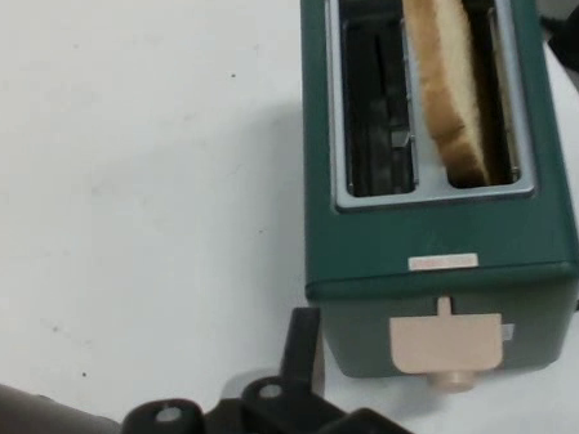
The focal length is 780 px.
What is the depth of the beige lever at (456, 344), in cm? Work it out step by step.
Real size ≈ 4.9 cm
Opposite edges: (391, 344), (502, 344)
Size in pixels = 502 − 391 = 111 px
Depth = focal length × real size / size in pixels = 780 × 4.9 / 111 = 34.4 cm
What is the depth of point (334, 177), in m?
0.374
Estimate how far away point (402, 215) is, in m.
0.357
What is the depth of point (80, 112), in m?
0.609
